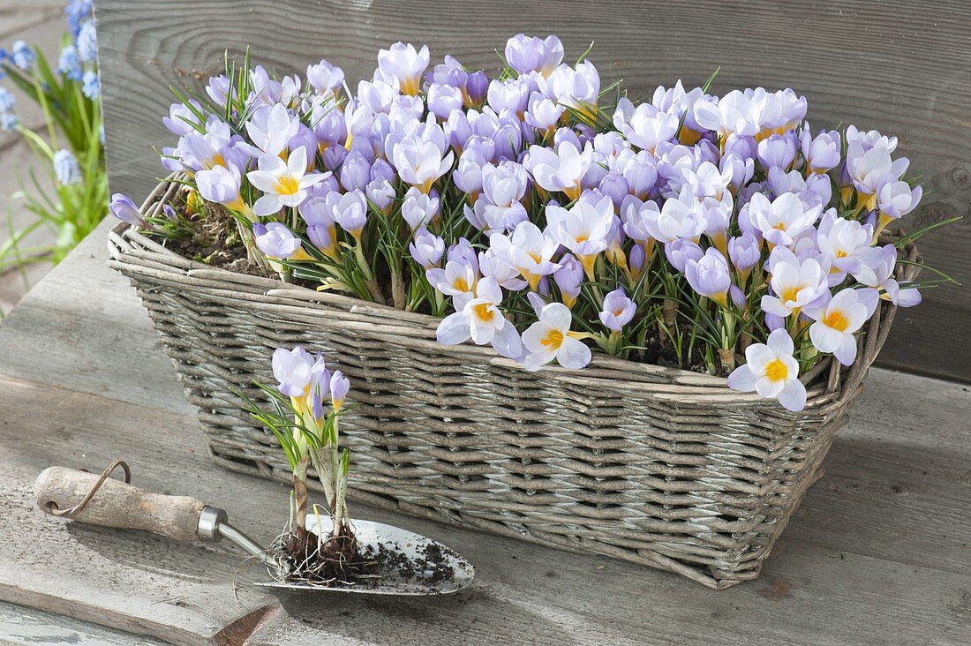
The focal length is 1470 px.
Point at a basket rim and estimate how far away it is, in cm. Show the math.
Pixel: (428, 324)
Edges: (114, 253), (854, 387)
Apparent size = sqrt((854 - 114)^2 + (387 - 253)^2) = 752 px
Actual size: about 41.9 cm
Depth = focal length * actual size / apparent size = 1470 * 41.9 / 752 = 81.9 cm
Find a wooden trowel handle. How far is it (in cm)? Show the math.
Pixel: (117, 503)
Edges: (34, 484), (197, 522)
Apparent size = sqrt((197 - 34)^2 + (522 - 484)^2) = 167 px
Actual size: about 10.2 cm
Depth = focal length * actual size / apparent size = 1470 * 10.2 / 167 = 89.8 cm
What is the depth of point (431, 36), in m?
1.09
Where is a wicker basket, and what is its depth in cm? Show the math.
Pixel: (505, 422)
Edges: (115, 264), (802, 492)
Apparent size = sqrt((802 - 115)^2 + (492 - 264)^2) = 724 px
Actual size: about 42.1 cm
Depth = focal length * actual size / apparent size = 1470 * 42.1 / 724 = 85.5 cm
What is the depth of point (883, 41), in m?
0.97
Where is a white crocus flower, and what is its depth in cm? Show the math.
Pixel: (482, 323)
Edges: (448, 315), (518, 335)
Apparent size = sqrt((518 - 448)^2 + (335 - 315)^2) = 73 px
Actual size: about 3.9 cm
Depth = focal length * actual size / apparent size = 1470 * 3.9 / 73 = 78.5 cm
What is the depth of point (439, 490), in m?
0.90
